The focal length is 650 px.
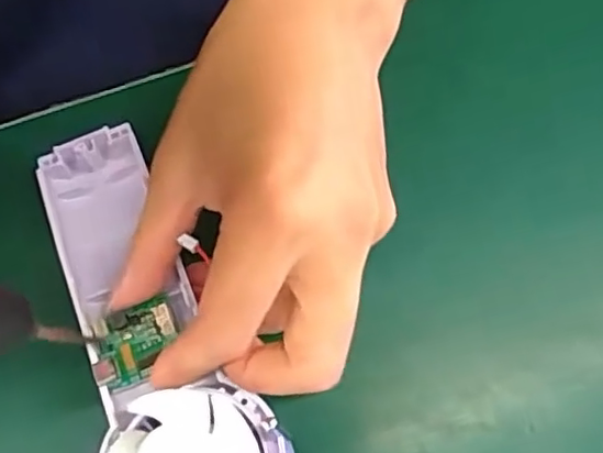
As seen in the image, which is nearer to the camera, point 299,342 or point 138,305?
point 299,342

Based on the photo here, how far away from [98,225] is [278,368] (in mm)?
117

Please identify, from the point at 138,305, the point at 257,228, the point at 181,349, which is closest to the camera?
the point at 257,228

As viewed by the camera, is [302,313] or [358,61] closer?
[302,313]

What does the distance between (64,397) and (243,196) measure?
17.9cm

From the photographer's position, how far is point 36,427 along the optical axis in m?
0.299

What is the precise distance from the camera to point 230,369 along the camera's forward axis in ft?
0.716

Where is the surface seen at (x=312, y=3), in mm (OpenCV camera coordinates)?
(4, -71, 214)

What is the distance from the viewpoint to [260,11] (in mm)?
216

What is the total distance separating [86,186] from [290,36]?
4.69 inches

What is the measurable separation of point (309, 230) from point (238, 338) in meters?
0.041

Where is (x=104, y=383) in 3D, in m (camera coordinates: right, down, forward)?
(-0.069, 0.055, 0.227)

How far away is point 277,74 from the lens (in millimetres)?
198

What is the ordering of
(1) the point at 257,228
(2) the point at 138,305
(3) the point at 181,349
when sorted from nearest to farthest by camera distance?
(1) the point at 257,228 < (3) the point at 181,349 < (2) the point at 138,305

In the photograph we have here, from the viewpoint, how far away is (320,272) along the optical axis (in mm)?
191

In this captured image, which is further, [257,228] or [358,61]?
[358,61]

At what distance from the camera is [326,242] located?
187 mm

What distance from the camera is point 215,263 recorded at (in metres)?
0.190

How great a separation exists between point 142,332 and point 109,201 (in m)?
0.068

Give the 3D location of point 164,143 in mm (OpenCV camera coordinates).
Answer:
(-46, -28, 220)

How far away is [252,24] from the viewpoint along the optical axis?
21.5 centimetres

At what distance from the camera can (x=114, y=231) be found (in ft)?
0.911

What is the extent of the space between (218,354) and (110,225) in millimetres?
104
